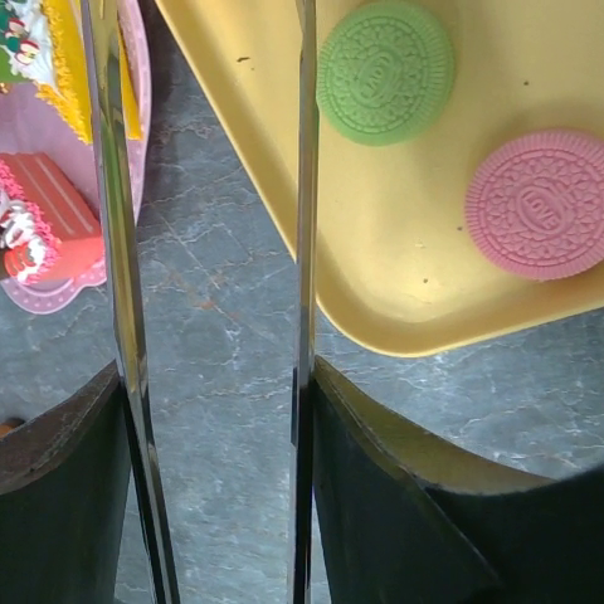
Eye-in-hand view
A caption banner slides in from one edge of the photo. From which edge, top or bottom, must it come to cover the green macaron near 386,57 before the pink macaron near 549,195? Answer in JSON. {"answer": "top"}
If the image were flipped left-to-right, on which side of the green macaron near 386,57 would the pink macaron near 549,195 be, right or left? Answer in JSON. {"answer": "left"}
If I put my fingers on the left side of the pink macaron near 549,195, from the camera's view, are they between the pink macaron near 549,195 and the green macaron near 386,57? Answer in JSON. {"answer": "yes"}
